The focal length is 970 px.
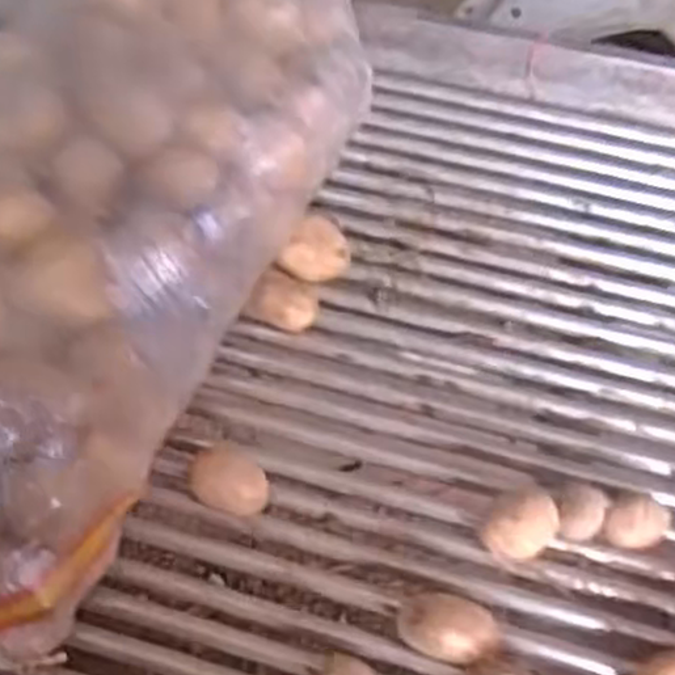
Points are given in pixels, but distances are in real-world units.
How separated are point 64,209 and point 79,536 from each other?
0.723 feet

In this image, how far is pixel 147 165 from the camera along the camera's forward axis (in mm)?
709

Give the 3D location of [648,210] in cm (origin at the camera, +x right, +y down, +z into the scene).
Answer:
(31.3, -12.4, 107.2)

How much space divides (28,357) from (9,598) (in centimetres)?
15.6

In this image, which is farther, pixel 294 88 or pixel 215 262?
pixel 294 88

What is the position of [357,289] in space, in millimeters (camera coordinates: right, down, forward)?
(16, -43, 933)

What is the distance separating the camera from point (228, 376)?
2.759ft

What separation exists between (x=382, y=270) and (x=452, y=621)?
38.0 cm

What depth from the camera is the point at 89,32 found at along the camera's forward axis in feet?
2.551

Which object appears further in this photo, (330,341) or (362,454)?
(330,341)

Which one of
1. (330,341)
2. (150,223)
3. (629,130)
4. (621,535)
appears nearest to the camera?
(150,223)

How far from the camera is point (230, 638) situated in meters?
0.677

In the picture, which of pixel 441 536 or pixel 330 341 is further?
pixel 330 341

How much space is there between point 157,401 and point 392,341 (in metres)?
0.301

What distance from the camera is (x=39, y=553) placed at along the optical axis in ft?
1.944

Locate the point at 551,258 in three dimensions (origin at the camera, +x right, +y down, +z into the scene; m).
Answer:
(0.200, -0.071, 0.984)

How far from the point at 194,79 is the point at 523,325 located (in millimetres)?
371

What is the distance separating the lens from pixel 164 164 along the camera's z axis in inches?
28.16

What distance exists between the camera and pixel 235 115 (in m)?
0.778

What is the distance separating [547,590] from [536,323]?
28.1cm

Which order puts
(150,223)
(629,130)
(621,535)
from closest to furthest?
(150,223), (621,535), (629,130)

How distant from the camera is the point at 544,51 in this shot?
1.133 metres

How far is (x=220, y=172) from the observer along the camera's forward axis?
74.3 centimetres
